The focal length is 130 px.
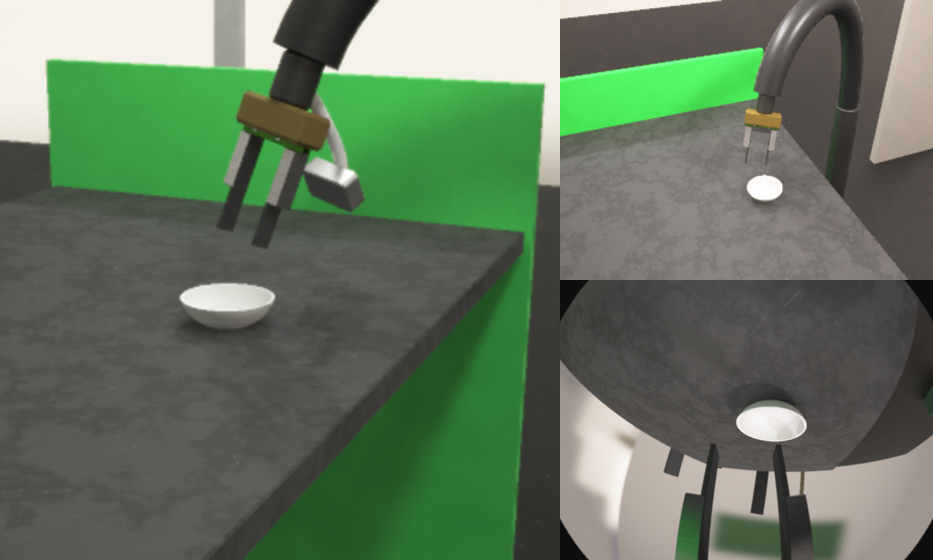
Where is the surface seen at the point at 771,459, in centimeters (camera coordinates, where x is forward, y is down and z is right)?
(41.8, 13.1, 8.2)

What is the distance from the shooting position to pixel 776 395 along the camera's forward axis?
155mm

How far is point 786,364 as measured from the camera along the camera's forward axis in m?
0.115

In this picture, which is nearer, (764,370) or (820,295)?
(820,295)

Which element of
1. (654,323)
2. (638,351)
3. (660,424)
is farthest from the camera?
(660,424)

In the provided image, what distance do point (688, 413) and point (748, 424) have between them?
0.117m

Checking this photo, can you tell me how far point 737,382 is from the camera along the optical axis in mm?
145

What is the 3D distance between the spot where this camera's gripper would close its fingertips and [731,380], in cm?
8.1

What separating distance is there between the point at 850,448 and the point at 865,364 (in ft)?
0.895

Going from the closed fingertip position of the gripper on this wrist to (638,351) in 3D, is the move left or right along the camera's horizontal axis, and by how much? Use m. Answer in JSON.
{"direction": "left", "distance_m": 0.135}

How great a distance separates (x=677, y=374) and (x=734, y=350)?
8.5cm

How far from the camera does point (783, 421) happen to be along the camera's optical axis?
0.636 feet

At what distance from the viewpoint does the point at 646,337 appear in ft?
0.308

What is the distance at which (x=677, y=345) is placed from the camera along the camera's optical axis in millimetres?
107

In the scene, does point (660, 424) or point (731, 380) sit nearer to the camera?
point (731, 380)

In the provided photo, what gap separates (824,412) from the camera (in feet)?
0.539

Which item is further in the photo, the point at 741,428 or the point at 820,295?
the point at 741,428

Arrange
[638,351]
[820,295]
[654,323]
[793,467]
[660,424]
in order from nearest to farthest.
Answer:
1. [820,295]
2. [654,323]
3. [638,351]
4. [660,424]
5. [793,467]

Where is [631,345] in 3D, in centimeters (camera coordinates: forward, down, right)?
(9.9, -9.4, -14.4)

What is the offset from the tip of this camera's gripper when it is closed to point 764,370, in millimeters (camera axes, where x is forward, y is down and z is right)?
(12, -78, 19)

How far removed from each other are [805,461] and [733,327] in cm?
43.6

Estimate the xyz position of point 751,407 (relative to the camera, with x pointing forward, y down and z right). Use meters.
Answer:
(0.144, -0.014, 0.005)

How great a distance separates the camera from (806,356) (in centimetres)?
10.1

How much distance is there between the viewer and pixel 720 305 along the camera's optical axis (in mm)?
72

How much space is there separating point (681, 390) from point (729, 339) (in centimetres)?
11.1

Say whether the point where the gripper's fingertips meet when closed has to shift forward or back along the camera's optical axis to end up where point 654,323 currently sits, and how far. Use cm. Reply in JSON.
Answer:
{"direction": "back", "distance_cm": 3.2}

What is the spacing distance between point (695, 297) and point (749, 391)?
119 mm
